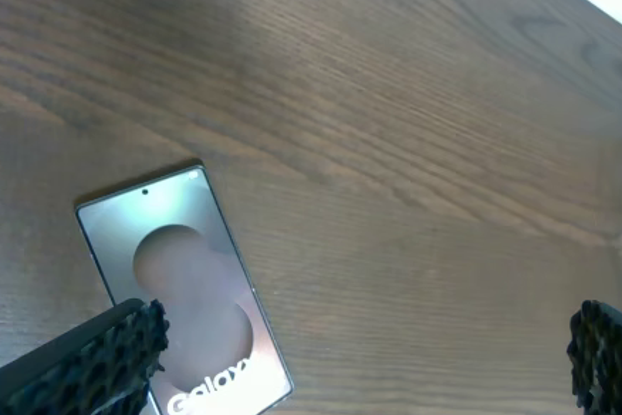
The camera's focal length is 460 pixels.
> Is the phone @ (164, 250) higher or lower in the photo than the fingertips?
Higher
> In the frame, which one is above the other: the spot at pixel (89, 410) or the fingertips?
The fingertips
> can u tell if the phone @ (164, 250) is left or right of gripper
Left
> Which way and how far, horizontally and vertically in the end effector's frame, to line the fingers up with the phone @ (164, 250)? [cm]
12.3 cm left / 9.6 cm down
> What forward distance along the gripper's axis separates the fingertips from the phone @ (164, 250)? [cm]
15.4 cm
